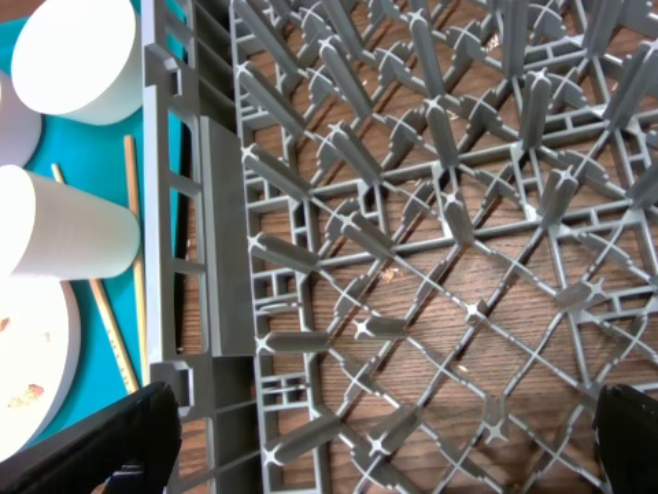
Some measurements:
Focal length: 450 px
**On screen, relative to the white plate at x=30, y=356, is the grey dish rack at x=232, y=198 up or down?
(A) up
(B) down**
A

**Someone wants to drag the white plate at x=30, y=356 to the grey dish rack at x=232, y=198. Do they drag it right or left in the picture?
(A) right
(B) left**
A

